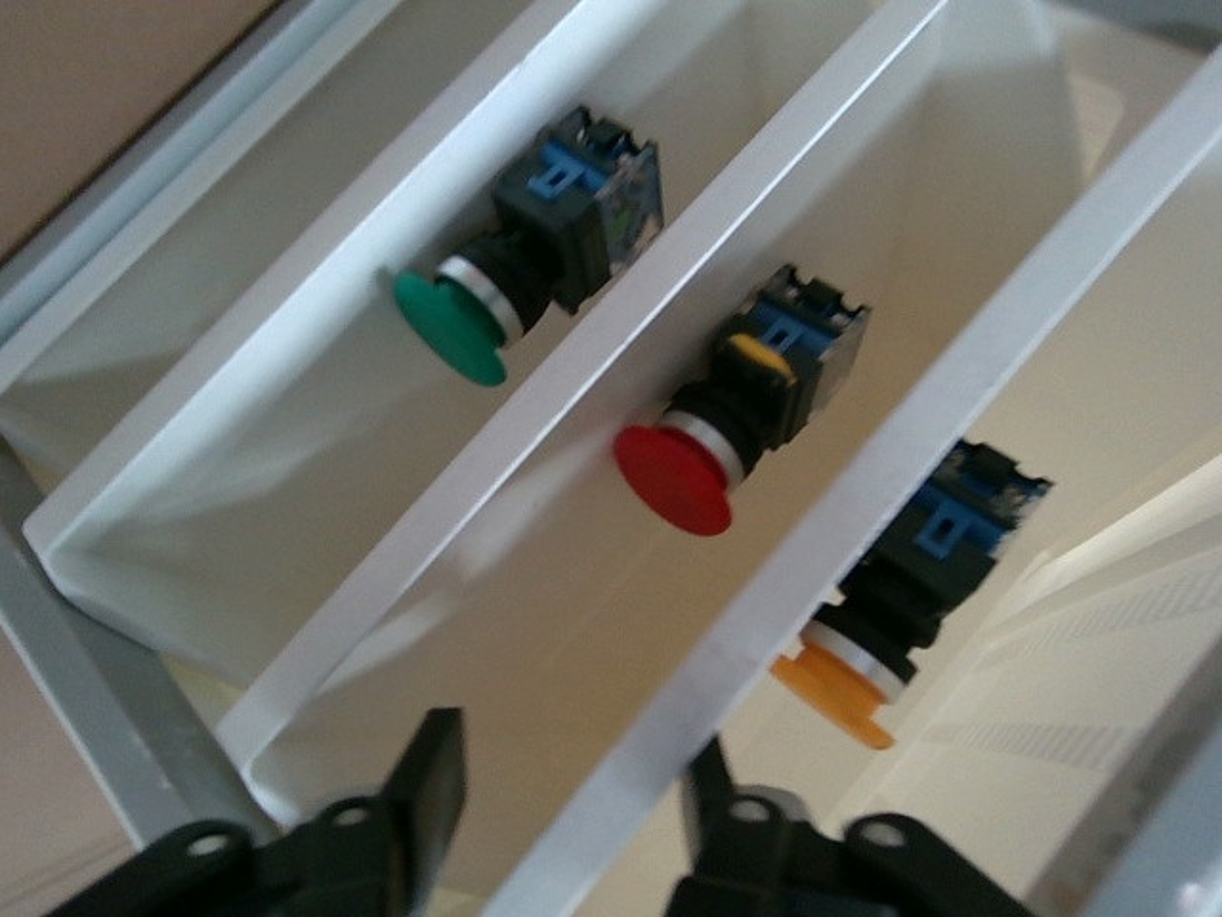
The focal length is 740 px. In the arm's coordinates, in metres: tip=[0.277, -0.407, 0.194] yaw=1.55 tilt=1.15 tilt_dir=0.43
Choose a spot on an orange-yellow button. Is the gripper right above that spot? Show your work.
Orange-yellow button: at (900, 610)
Where the gripper would land: (440, 607)
Offset right in the picture ≈ 0.087 m
Offset up in the picture ≈ -0.019 m
Picture right, in the arm's axes = (cos(yaw), sin(yaw)) = (cos(1.55), sin(1.55)) = (0.021, 1.000)
Picture up, in the arm's axes = (-sin(yaw), cos(yaw)) = (-1.000, 0.021)
Move = offset right × picture right + offset up × picture up = 0.087 × (0.021, 1.000) + (-0.019) × (-1.000, 0.021) = (0.021, 0.087) m
Goal = tip + move = (0.277, -0.407) + (0.021, 0.087) = (0.298, -0.320) m
Distance to move = √(0.021² + 0.087²) = 0.089 m
Lined up (within 0.02 m)? 0.089 ≥ 0.02, so no
